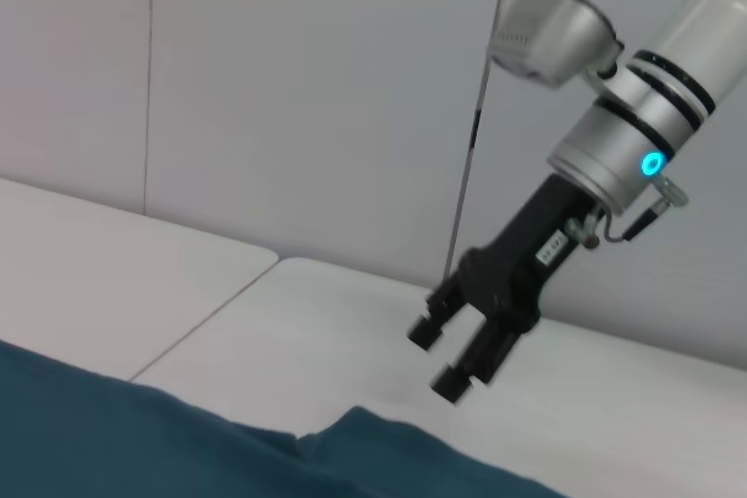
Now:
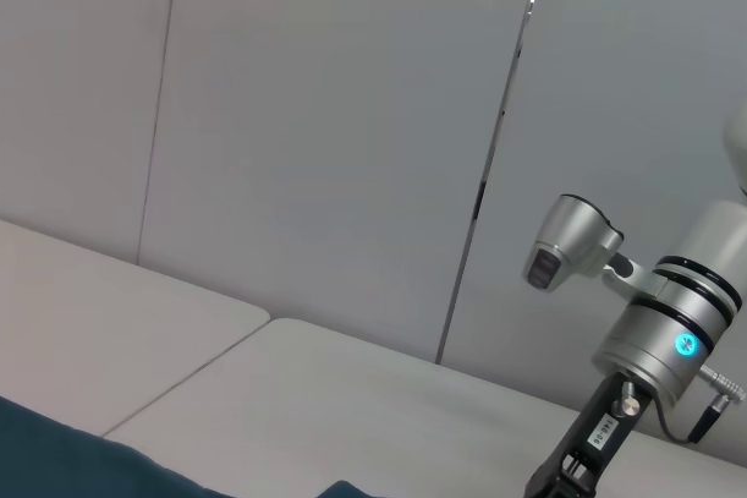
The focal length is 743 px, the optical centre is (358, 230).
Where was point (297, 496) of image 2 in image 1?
[318, 423]
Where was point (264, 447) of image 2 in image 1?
[283, 380]
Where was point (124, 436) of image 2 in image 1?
[149, 378]
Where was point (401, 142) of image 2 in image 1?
[395, 76]
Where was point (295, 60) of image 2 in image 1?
out of view
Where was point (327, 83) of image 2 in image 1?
[316, 21]
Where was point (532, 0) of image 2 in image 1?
out of view
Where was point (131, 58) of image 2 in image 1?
[118, 7]
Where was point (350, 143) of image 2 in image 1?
[344, 80]
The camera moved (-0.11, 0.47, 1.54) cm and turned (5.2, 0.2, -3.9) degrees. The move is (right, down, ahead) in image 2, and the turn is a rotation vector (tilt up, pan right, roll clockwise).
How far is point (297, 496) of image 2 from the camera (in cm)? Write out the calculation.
Match in image 1: (318, 423)
Lens distortion: small
Without the rotation = (318, 423) rotated by (-5.2, -0.2, 3.9) degrees = (298, 494)
Parallax in y = 494 - 496 = -2 px, too small to triangulate
Depth by eye: about 53.5 cm
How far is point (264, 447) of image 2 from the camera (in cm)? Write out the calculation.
Match in image 1: (283, 380)
Lens distortion: small
Without the rotation = (283, 380) rotated by (-5.2, -0.2, 3.9) degrees = (266, 446)
Parallax in x = 266 - 264 = 2 px, too small to triangulate
Depth by eye: about 58.6 cm
